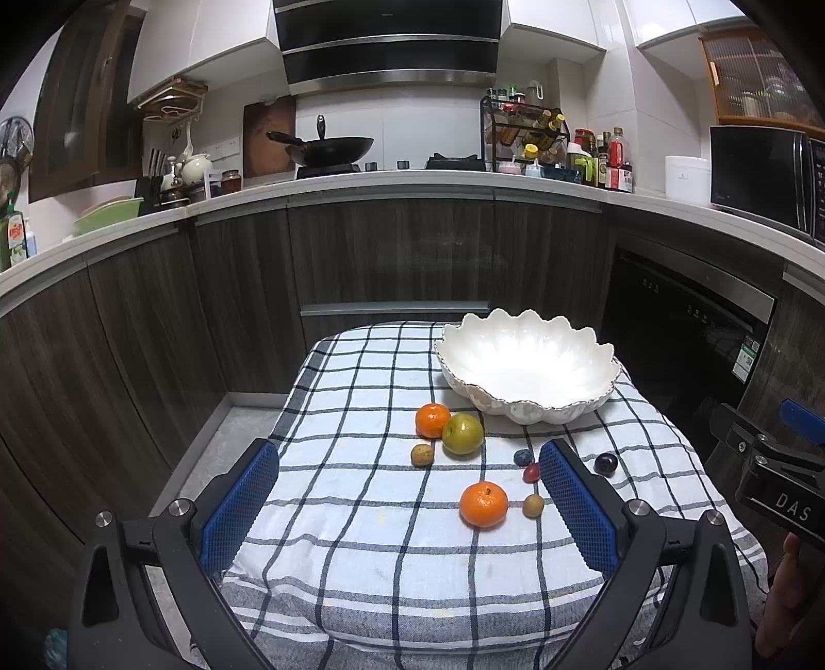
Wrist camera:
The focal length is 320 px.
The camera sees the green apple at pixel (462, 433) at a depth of 340 mm.
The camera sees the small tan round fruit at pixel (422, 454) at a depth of 338 mm.
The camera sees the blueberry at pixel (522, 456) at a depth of 333 mm.
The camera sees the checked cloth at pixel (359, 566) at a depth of 230 mm.
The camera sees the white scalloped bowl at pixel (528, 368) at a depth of 513 mm.
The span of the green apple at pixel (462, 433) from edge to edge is 46 mm.
